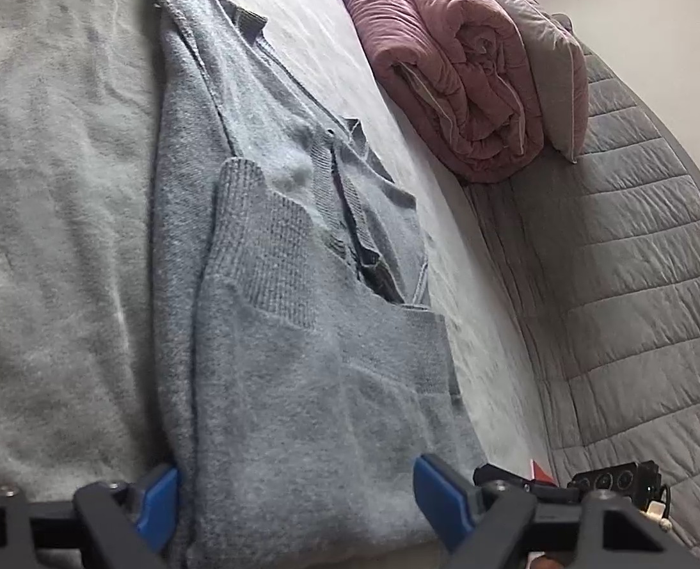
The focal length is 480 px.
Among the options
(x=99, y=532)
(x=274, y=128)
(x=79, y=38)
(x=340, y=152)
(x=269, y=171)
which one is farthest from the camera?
(x=340, y=152)

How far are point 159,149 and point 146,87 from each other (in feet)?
0.15

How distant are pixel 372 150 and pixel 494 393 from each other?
0.36 meters

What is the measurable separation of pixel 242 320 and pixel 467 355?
43.7cm

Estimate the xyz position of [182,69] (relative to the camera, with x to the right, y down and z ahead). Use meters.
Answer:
(-0.078, -0.107, 0.207)

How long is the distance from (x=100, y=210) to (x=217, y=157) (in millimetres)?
75

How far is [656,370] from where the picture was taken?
87.0 centimetres

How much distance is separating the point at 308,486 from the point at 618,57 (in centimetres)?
178.6

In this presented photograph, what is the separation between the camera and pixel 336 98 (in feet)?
1.72

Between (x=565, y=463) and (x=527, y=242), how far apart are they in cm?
52.6

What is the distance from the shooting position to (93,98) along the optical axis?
0.17m

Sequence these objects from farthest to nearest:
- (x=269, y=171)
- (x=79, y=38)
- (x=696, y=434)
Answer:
1. (x=696, y=434)
2. (x=269, y=171)
3. (x=79, y=38)

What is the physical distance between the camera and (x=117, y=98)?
18.3 cm

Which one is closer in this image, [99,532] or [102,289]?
[99,532]

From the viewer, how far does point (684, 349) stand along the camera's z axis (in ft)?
2.87

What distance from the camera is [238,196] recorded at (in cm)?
19.6

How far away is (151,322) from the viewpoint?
0.495ft

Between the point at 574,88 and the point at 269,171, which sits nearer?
the point at 269,171

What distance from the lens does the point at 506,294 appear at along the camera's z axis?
1.01 metres

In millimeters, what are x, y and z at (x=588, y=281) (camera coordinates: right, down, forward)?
(551, -22, 1012)

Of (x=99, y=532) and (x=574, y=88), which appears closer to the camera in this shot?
(x=99, y=532)

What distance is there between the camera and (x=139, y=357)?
140 mm

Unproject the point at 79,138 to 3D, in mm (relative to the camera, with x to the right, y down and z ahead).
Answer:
(-99, -58, 154)
